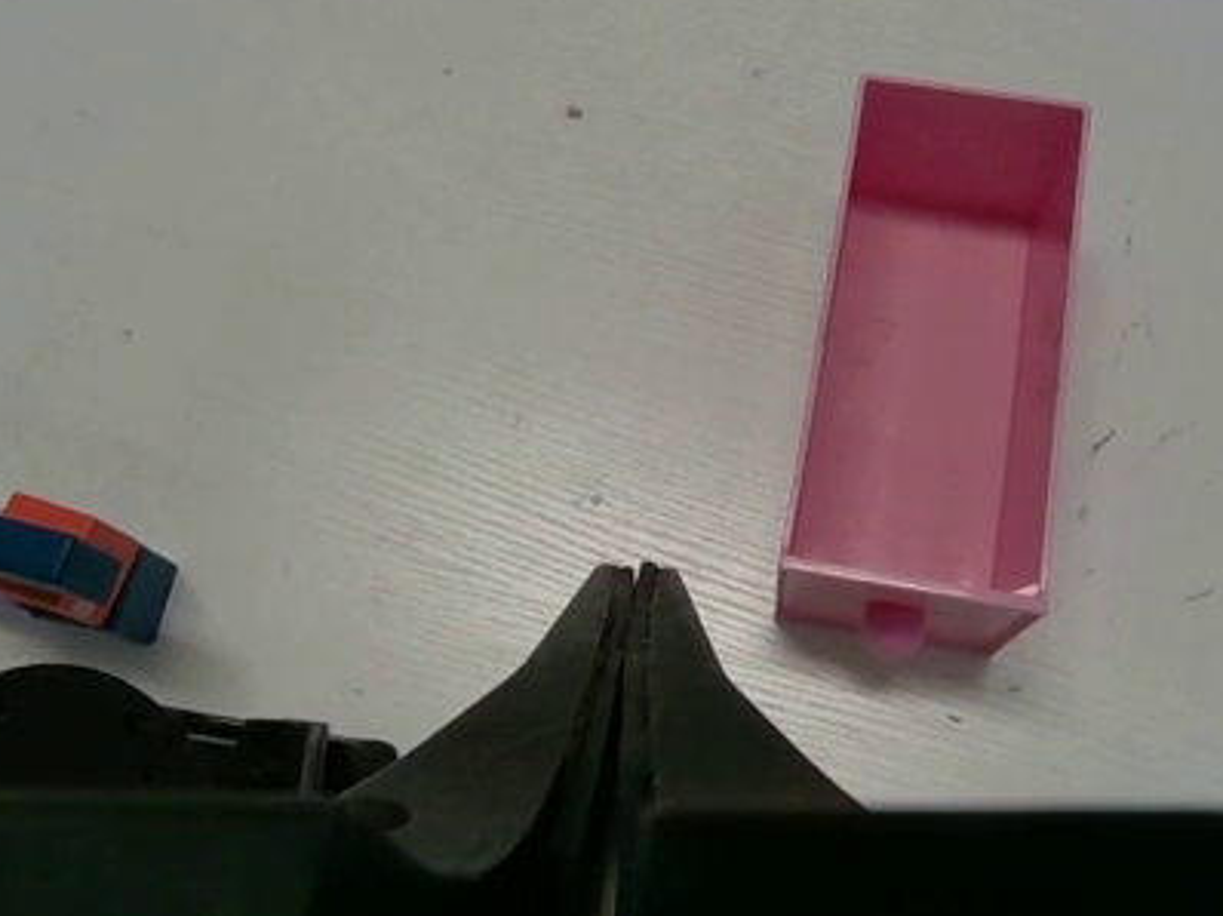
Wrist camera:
What is the longest measurement of the pink tray at pixel (917,539)? Use centimetres. Just the number.
=> 17.9
i need the depth for the red-orange block at pixel (29,508)
Use centimetres. Just the number.
=> 36.2
